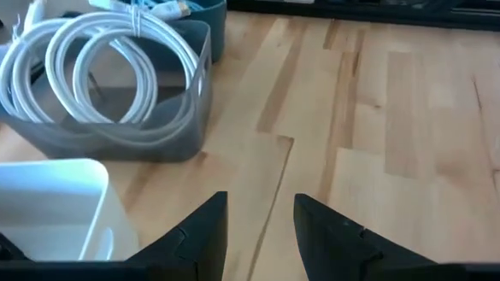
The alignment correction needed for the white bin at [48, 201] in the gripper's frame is 15.5 centimetres to the left and 5.0 centimetres down.
